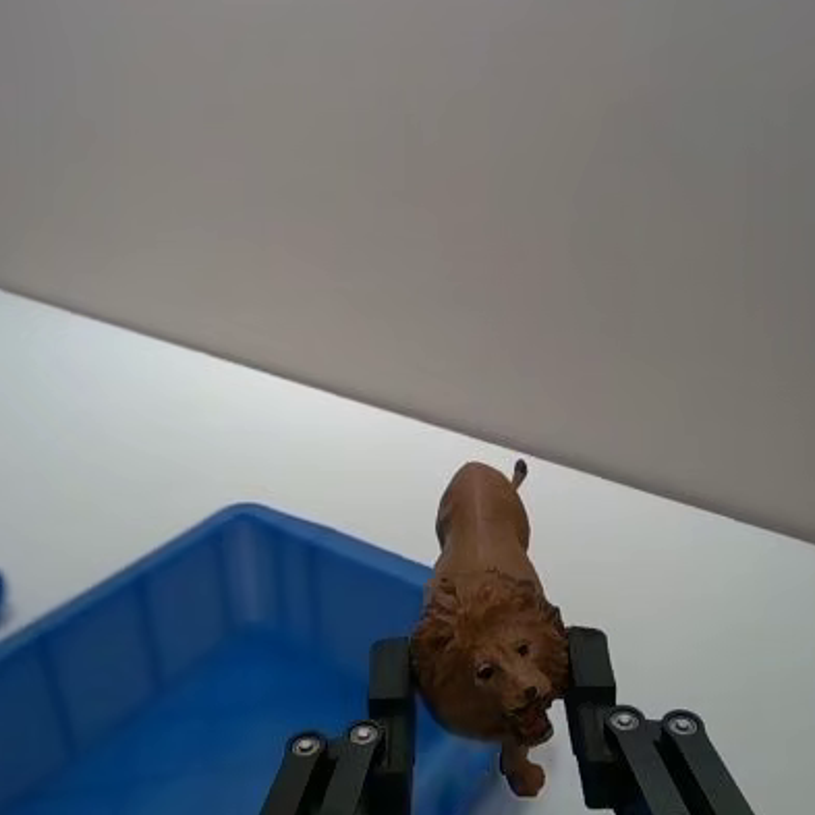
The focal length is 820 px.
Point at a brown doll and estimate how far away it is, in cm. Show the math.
Position in the image: (490, 639)
Endpoints: (414, 635), (563, 625)
Apparent size = sqrt((563 - 414)**2 + (635 - 625)**2) = 149 px
Real size ~ 2.9 cm
Depth = focal length * real size / apparent size = 820 * 2.9 / 149 = 16.0 cm
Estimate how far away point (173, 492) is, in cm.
54.5
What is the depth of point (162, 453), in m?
0.589
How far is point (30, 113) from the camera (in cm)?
77.1
